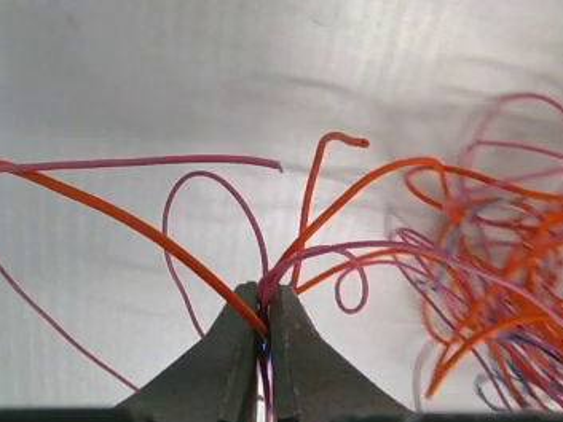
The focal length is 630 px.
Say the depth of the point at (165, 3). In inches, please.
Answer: 6.8 inches
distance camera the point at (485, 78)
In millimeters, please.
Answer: 188 millimeters
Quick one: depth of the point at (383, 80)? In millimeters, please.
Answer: 185 millimeters
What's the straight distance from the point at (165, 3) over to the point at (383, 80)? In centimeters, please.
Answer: 6.6 centimeters
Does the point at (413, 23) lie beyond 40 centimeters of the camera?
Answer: No
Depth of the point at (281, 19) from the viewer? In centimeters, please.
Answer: 17.6 centimeters
